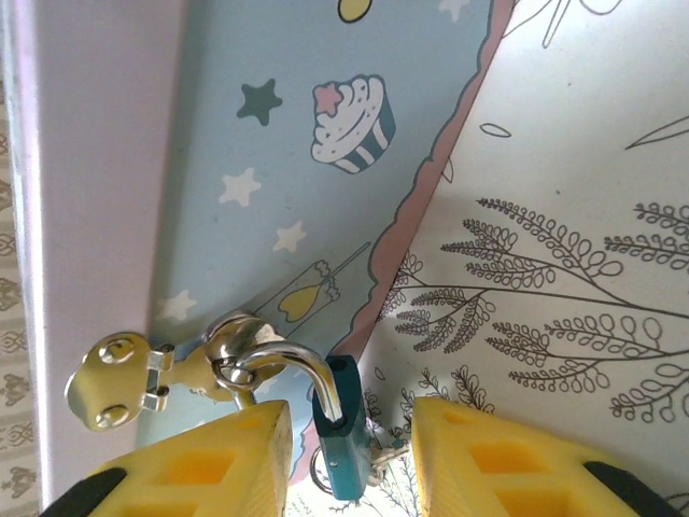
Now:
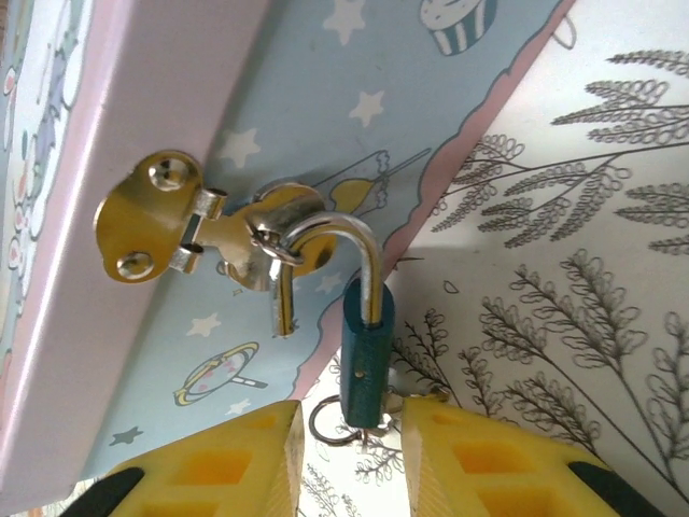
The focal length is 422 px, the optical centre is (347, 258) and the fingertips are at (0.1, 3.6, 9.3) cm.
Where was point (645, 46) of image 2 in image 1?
[501, 196]
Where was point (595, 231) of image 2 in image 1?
[473, 352]
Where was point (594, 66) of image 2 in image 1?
[468, 203]
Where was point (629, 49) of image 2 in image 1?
[490, 195]
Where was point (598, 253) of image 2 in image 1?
[475, 371]
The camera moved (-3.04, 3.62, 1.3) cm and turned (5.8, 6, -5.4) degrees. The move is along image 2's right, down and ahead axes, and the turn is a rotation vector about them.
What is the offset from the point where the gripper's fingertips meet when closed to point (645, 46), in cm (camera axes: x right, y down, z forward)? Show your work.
Same point in image 1: (501, 196)
Lens distortion: small
Without the rotation = (501, 196) rotated by (-5.8, -6, 5.4) degrees = (455, 253)
Shift in y = 253 − 46 = 207 px
Pixels from centre = 253 − 258 = -5 px
Depth = (focal length × move down − pixels from centre × move ahead) ÷ shift = (422 × 3.62 − (-5) × 1.3) ÷ 207 = (1527.64 − (-6.5)) ÷ 207 = 1534.14 ÷ 207 = 7.4 cm
Right of the camera = (x − centre x) × depth ÷ focal length = (645 − 347) × 7.4 ÷ 422 = 5.2 cm
Down from the camera = (y − centre y) × depth ÷ focal length = (46 − 258) × 7.4 ÷ 422 = -3.7 cm
Offset = (right, down, depth) − fingertips = (5.2, -3.7, 7.4) − (0.1, 3.6, 9.3) = (5.1, -7.3, -1.9) cm
Would closing now pinch that exact spot? no
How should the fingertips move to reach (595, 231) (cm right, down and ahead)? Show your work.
Same point in image 1: (473, 352)
Lens distortion: small
Without the rotation = (473, 352) rotated by (-5.8, -6, 5.4) degrees = (418, 405)
Shift in x = 418 − 595 = -177 px
Pixels from centre = 418 − 347 = 71 px
Depth = (focal length × move right − pixels from centre × move ahead) ÷ shift = (422 × (-3.04) − 71 × 1.3) ÷ (-177) = (-1282.88 − 92.3) ÷ (-177) = -1375.18 ÷ (-177) = 7.8 cm
Right of the camera = (x − centre x) × depth ÷ focal length = (595 − 347) × 7.8 ÷ 422 = 4.6 cm
Down from the camera = (y − centre y) × depth ÷ focal length = (231 − 258) × 7.8 ÷ 422 = -0.5 cm
Offset = (right, down, depth) − fingertips = (4.6, -0.5, 7.8) − (0.1, 3.6, 9.3) = (4.5, -4.1, -1.5) cm
Would closing now pinch that exact spot? no
